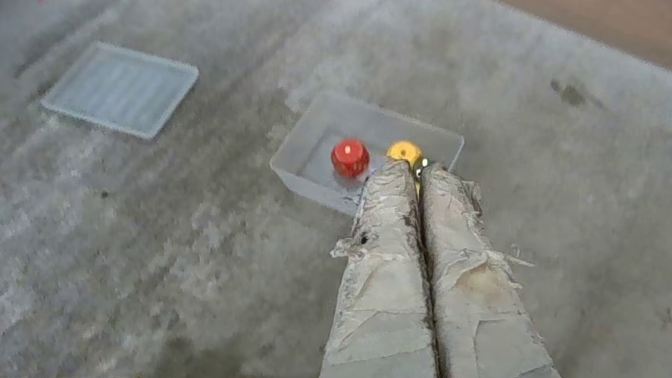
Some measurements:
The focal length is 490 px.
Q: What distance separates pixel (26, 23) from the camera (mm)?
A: ~1196 millimetres
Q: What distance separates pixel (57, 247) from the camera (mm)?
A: ~856 millimetres
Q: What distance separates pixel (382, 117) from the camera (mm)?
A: ~837 millimetres
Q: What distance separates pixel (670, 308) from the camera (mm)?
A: ~667 millimetres
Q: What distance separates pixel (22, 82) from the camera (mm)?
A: ~1088 millimetres
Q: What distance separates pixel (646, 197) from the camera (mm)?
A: ~760 millimetres
